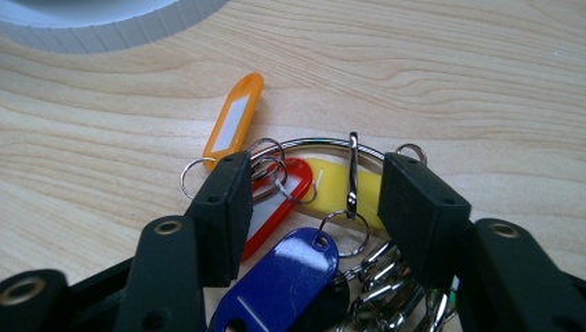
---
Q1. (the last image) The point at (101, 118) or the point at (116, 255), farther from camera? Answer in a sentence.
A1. Between the point at (101, 118) and the point at (116, 255), the more distant from the lens is the point at (101, 118).

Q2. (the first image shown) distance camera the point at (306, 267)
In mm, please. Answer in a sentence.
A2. The estimated depth of the point at (306, 267) from the camera is 99 millimeters.

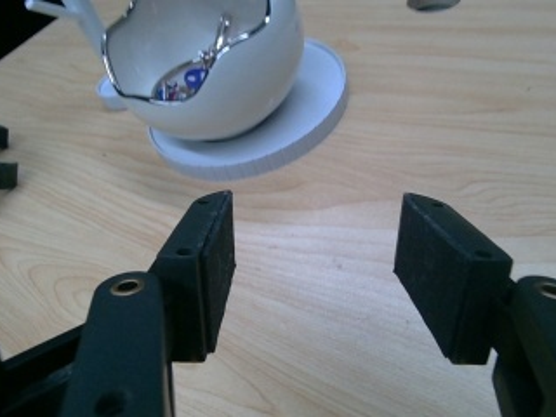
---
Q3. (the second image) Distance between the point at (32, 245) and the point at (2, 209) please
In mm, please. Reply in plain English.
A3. Straight-line distance, the point at (32, 245) to the point at (2, 209): 67 millimeters.

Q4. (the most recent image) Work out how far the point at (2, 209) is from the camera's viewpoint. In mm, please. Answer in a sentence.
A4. The distance between the lens and the point at (2, 209) is 320 millimeters.

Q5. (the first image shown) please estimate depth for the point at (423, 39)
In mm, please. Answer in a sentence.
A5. The distance from the camera to the point at (423, 39) comes out to 153 millimeters.

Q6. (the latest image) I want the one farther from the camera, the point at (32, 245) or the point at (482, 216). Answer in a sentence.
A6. Between the point at (32, 245) and the point at (482, 216), the more distant from the lens is the point at (32, 245).

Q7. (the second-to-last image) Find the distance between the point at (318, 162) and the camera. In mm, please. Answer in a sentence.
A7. The estimated depth of the point at (318, 162) from the camera is 122 millimeters.

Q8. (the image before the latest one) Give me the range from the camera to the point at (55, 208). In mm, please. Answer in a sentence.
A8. The distance from the camera to the point at (55, 208) comes out to 116 millimeters.

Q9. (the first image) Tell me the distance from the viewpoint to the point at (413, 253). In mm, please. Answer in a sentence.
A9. The point at (413, 253) appears at a camera distance of 76 millimeters.

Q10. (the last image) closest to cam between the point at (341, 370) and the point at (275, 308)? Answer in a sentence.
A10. Looking at the point at (341, 370) and the point at (275, 308), what sits nearer the lens is the point at (341, 370).

